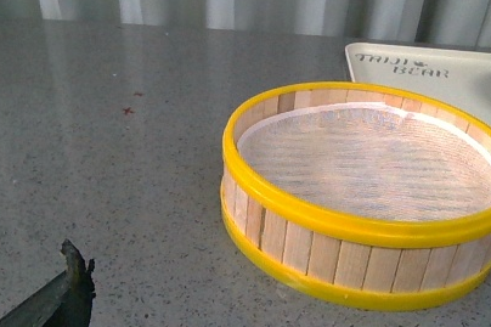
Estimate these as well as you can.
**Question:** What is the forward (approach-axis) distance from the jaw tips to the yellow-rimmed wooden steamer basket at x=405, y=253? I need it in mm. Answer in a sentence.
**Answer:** Ignoring sideways offset, the yellow-rimmed wooden steamer basket at x=405, y=253 is ahead of the fingertips along the approach axis by 141 millimetres.

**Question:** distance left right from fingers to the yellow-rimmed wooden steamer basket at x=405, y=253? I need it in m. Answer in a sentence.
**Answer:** Centering the tool tip on the yellow-rimmed wooden steamer basket at x=405, y=253 calls for a sideways translation of 0.082 metres right.

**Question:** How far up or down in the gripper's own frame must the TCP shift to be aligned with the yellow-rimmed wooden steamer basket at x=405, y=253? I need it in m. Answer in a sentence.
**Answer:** For the arm to point straight at the yellow-rimmed wooden steamer basket at x=405, y=253, its up/down shift in the gripper's own frame is 0.106 metres down.

